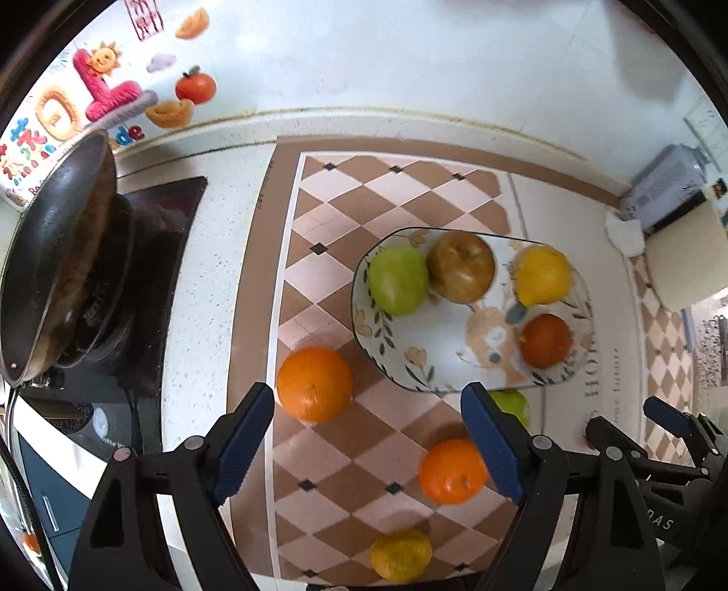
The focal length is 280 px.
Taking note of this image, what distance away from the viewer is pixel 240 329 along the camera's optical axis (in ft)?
0.870

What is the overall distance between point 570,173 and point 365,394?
0.482m

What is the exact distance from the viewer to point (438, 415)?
9.88 inches

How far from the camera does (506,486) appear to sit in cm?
6.3

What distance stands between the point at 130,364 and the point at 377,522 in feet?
1.086

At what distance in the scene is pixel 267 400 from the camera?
0.104 m

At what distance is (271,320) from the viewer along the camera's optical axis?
0.882 feet

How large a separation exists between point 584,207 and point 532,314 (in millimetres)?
256

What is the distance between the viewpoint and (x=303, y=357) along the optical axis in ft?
0.717

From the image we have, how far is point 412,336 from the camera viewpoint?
0.262m

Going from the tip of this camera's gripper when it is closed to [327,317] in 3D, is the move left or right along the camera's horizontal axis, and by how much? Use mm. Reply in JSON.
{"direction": "left", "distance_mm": 37}

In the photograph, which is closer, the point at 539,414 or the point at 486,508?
the point at 486,508

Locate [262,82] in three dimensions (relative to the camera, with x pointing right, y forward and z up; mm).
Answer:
(-128, 244, 283)

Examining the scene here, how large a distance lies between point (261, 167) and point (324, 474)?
37.3cm

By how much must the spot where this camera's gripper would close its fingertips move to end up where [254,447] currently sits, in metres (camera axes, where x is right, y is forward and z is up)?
(-0.040, -0.044, -0.016)

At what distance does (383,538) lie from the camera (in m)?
0.195

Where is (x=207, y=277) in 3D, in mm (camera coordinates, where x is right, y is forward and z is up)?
(-180, 278, 35)

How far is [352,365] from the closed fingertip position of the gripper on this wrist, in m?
0.132

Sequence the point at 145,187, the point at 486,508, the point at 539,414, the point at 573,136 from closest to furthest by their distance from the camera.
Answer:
the point at 486,508 → the point at 539,414 → the point at 573,136 → the point at 145,187

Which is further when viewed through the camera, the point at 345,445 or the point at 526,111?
the point at 526,111

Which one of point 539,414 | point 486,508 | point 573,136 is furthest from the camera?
point 573,136

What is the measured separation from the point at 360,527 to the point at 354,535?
1.3 centimetres

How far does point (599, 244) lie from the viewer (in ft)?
1.036

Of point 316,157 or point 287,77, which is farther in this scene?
point 316,157

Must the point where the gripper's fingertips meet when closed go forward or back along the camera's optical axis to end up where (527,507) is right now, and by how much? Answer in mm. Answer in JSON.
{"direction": "back", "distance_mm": 85}

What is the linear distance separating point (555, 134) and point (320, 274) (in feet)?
1.323

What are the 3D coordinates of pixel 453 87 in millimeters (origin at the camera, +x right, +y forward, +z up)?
(109, 254, 275)
